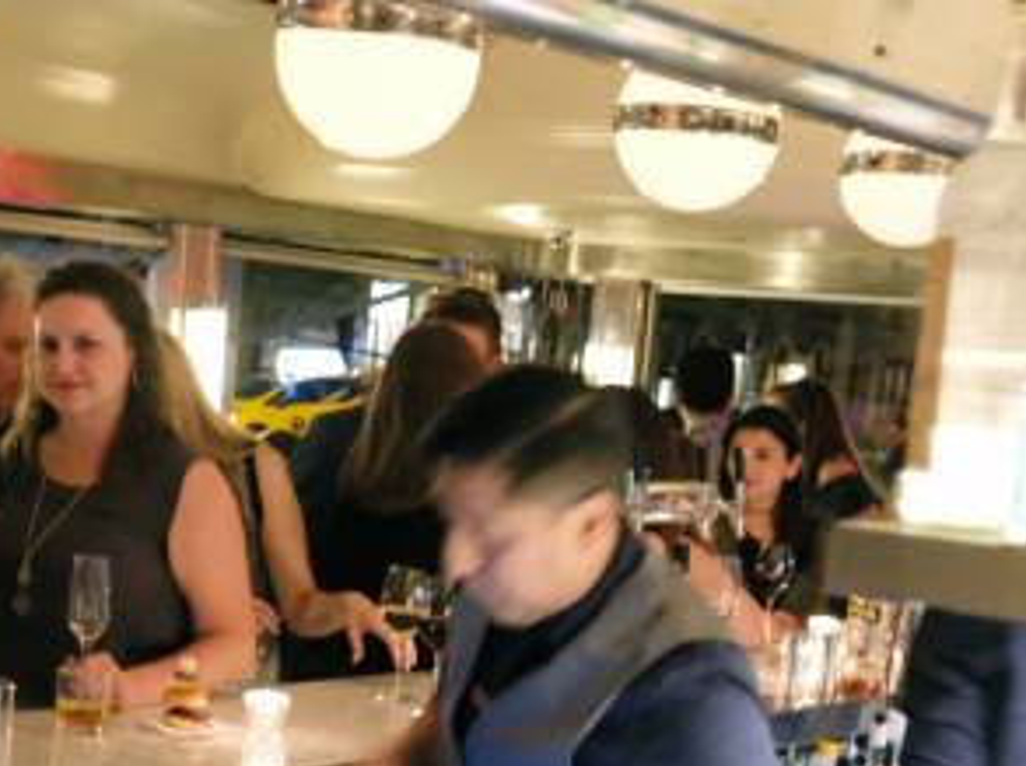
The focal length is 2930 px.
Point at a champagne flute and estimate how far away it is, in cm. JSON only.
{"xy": [85, 641], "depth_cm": 316.6}
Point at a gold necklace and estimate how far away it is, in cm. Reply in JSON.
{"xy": [36, 543], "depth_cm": 336.3}
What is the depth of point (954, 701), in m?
2.730
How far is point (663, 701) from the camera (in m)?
2.388
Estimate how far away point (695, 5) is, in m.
2.398
